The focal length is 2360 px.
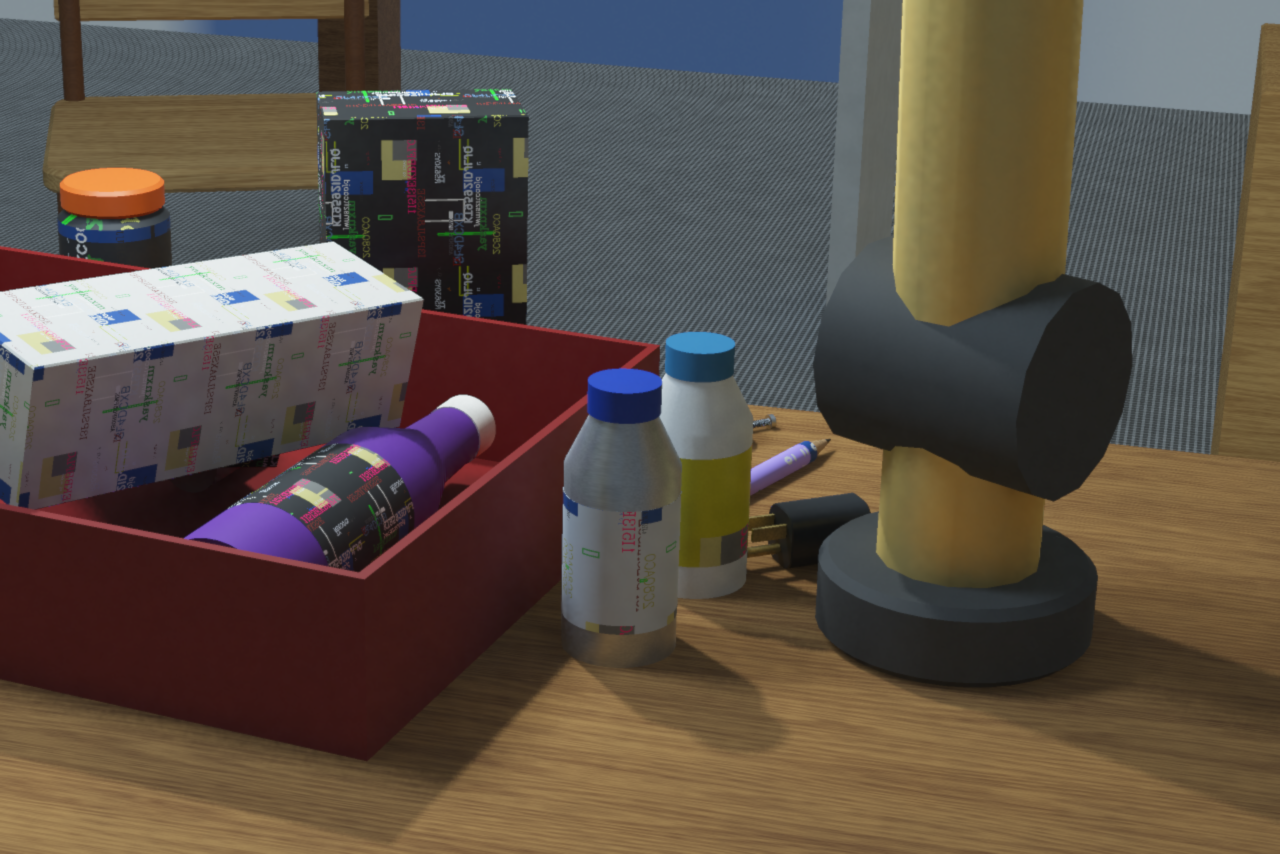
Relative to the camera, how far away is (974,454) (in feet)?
3.054

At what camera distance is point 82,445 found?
95.6cm

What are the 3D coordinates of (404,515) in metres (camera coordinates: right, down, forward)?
(-0.101, 0.038, 1.015)

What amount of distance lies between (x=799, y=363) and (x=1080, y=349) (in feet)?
8.976

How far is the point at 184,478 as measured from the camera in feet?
3.687

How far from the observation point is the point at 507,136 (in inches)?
46.20

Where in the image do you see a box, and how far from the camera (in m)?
(195,369), 0.981 m

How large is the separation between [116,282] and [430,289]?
22.1 cm

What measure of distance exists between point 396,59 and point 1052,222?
3.412 metres

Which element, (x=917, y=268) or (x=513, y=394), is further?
(x=513, y=394)

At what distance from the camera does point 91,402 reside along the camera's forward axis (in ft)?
3.113

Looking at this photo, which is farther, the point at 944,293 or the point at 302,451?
the point at 302,451

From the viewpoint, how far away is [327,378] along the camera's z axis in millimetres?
1041

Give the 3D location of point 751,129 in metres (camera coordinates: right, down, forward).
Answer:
(0.243, -0.649, 5.144)

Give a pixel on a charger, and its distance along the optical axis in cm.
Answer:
(802, 527), 105.5 cm

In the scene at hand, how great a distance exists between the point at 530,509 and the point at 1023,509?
0.207 meters

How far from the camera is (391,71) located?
13.815 ft

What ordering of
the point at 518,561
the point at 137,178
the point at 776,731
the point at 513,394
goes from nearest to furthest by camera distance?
1. the point at 776,731
2. the point at 518,561
3. the point at 513,394
4. the point at 137,178

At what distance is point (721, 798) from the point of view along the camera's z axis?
34.20 inches
